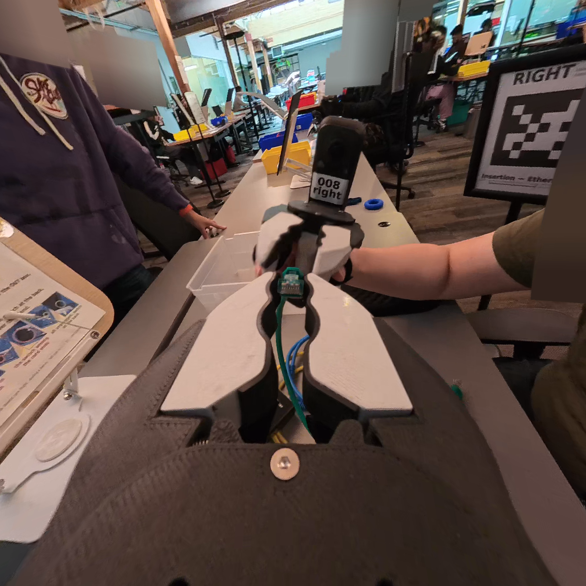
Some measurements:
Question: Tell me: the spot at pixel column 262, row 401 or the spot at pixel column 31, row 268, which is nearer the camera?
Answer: The spot at pixel column 262, row 401, I think.

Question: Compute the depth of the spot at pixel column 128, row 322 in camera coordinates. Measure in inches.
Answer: The depth is 23.9 inches.

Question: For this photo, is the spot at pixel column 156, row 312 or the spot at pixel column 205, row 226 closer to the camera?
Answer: The spot at pixel column 156, row 312 is closest.

